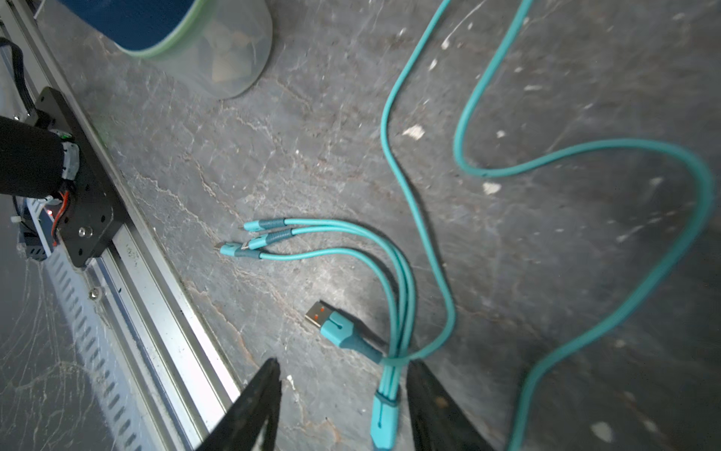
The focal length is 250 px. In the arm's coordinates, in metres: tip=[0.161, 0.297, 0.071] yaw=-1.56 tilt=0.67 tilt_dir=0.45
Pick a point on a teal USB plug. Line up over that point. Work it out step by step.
Teal USB plug: pixel (336, 326)
Going straight down, the gripper lands at: (379, 332)
Offset right in the picture ~ -0.023 m
Offset up in the picture ~ 0.003 m
Picture right, in the arm's axes = (cos(yaw), sin(yaw)) = (cos(-1.56), sin(-1.56)) = (0.011, -1.000)
Picture up, in the arm's axes = (-sin(yaw), cos(yaw)) = (1.000, 0.011)
Move = offset right * picture right + offset up * picture up = -0.023 * (0.011, -1.000) + 0.003 * (1.000, 0.011) = (0.003, 0.023) m
New position = tip + move = (0.161, 0.297) + (0.003, 0.023) = (0.164, 0.320) m
Distance to move = sqrt(0.003**2 + 0.023**2) = 0.023 m
Lined up before the move (within 0.02 m)? 0.023 >= 0.02, so no
